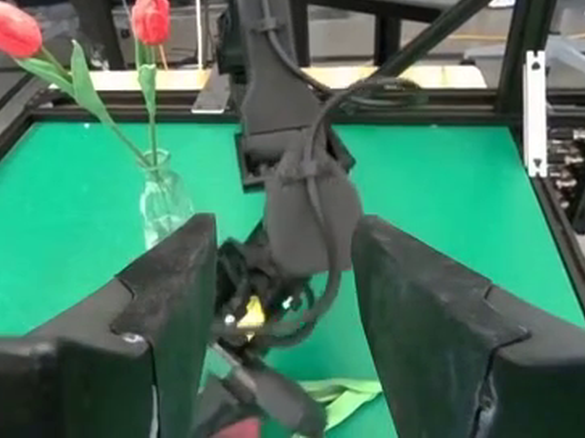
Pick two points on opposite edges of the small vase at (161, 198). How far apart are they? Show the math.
Real span ≈ 5.1 cm
Edge pixels: (141, 201), (187, 195)
Span in the image = √((187 − 141)² + (201 − 195)²) = 46 px
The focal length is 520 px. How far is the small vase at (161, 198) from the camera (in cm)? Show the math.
Distance = focal length × real span ÷ span in the image = 520 × 5.1 ÷ 46 = 57.7 cm
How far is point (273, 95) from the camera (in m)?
0.402
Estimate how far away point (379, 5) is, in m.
1.005
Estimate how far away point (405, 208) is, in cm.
59.9
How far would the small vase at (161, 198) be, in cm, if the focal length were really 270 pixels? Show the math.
Distance = focal length × real span ÷ span in the image = 270 × 5.1 ÷ 46 = 29.9 cm
